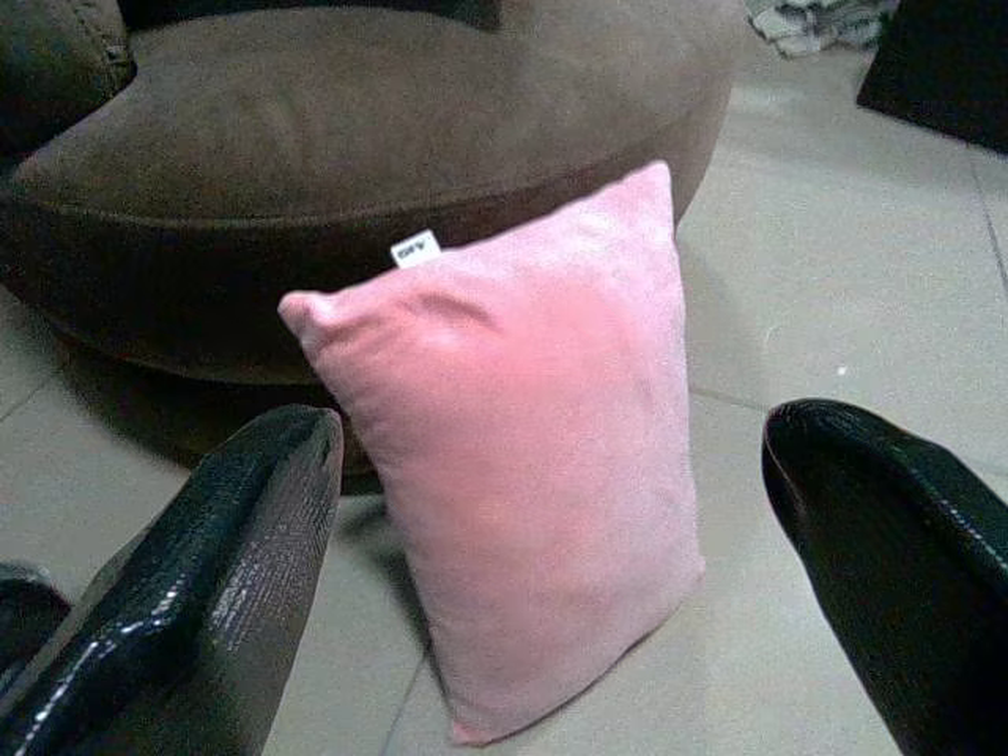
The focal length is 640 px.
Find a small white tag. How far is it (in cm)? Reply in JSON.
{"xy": [418, 246], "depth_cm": 40.4}
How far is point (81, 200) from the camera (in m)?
0.427
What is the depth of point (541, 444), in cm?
40.3
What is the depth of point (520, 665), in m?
0.461
